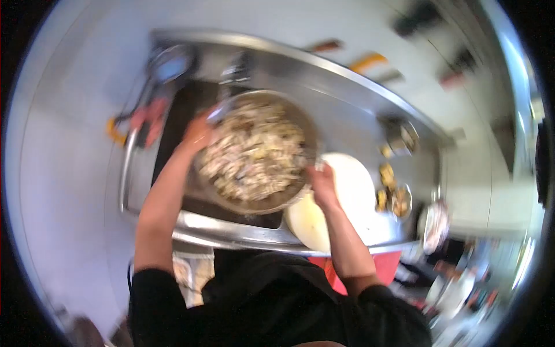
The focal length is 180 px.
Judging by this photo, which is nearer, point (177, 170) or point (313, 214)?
point (177, 170)

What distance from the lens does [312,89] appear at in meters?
0.778

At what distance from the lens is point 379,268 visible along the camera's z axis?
1043 mm

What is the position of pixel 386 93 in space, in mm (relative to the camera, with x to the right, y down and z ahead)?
(455, -295, 604)

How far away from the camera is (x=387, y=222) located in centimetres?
71.0

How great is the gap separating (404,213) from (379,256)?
21.75 inches

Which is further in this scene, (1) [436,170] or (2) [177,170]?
(1) [436,170]

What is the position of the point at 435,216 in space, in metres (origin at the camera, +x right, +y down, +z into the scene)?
(0.863, 0.284, 0.655)

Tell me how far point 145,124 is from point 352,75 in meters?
0.777

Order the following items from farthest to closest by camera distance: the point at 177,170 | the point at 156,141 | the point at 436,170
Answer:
the point at 436,170
the point at 156,141
the point at 177,170

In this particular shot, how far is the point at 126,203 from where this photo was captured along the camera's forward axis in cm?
48.9

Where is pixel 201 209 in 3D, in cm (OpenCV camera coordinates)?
(-31.2, 18.5, 66.9)

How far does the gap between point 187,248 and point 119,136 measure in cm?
62.2

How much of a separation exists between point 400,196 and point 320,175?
22.90 inches

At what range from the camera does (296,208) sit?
56.1 cm

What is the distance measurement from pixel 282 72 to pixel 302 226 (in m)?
0.664

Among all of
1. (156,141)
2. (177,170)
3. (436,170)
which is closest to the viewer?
(177,170)

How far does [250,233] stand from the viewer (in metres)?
0.613

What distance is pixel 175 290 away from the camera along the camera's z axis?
0.460 meters

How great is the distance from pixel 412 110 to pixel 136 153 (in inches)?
47.04

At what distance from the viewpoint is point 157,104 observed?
0.511m

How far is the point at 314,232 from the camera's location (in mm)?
576

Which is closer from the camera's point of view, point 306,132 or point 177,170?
point 177,170
